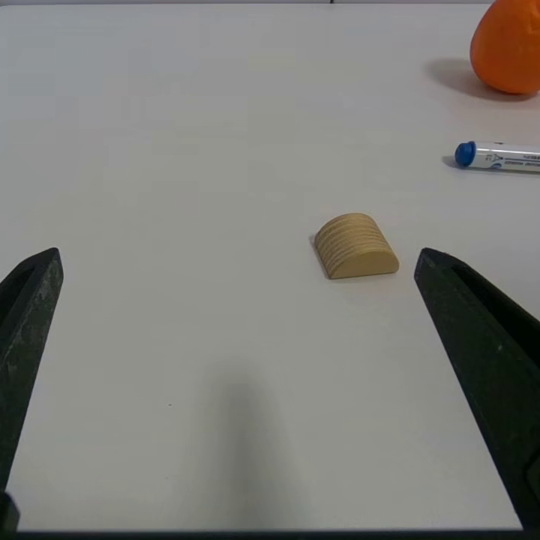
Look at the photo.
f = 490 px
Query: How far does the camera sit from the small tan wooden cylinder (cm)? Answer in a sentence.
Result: The estimated depth of the small tan wooden cylinder from the camera is 24 centimetres.
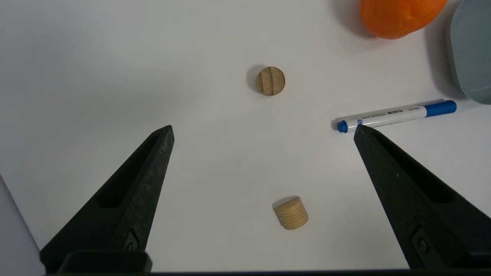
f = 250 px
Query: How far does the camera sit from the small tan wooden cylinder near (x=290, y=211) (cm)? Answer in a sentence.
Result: The estimated depth of the small tan wooden cylinder near (x=290, y=211) from the camera is 31 centimetres.
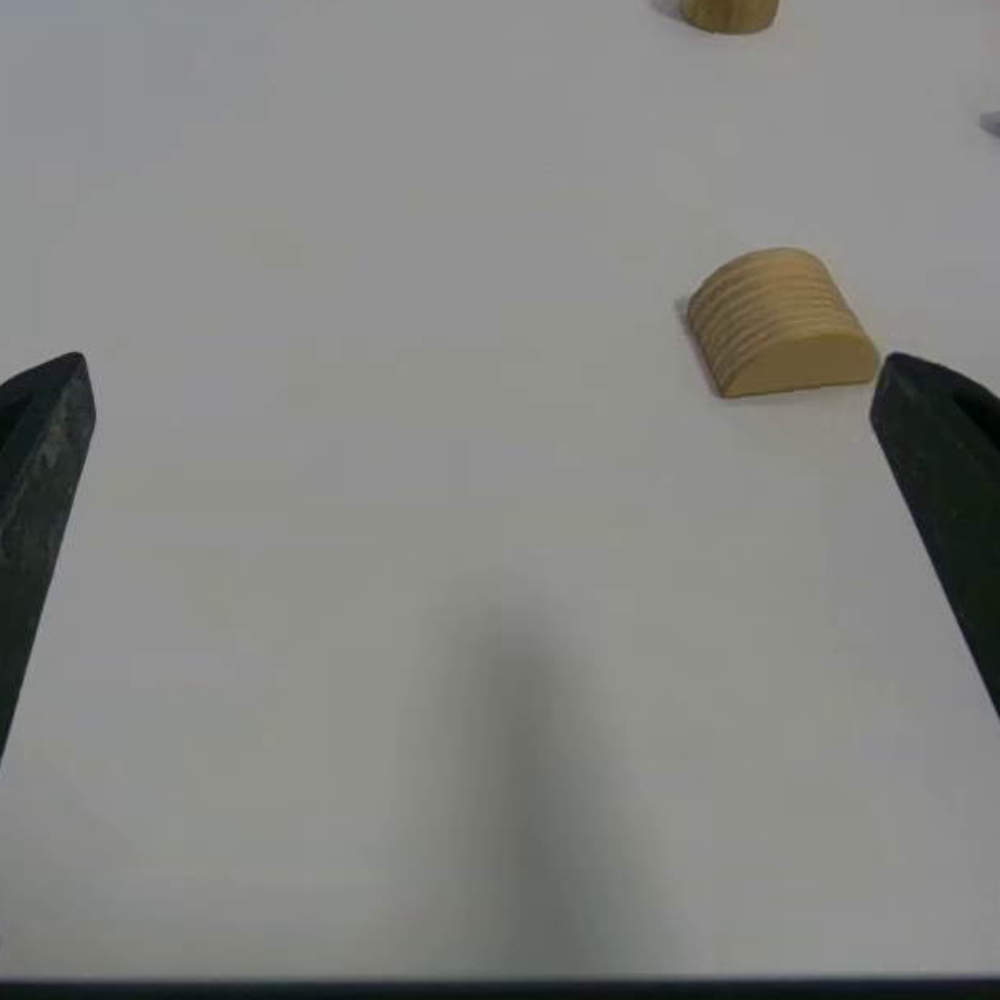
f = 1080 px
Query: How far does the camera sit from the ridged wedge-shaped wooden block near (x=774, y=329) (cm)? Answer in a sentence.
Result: The estimated depth of the ridged wedge-shaped wooden block near (x=774, y=329) from the camera is 23 centimetres.
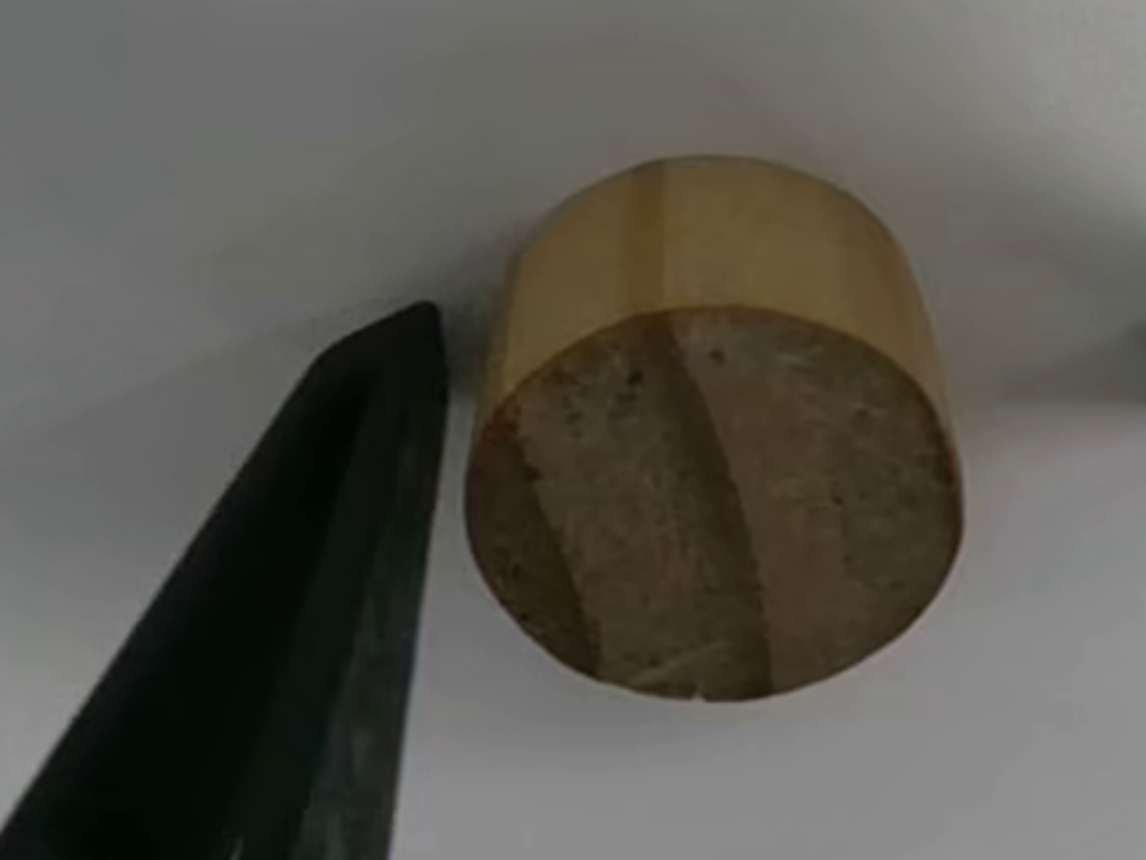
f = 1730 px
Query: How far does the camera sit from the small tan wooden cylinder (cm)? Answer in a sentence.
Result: The estimated depth of the small tan wooden cylinder from the camera is 11 centimetres.
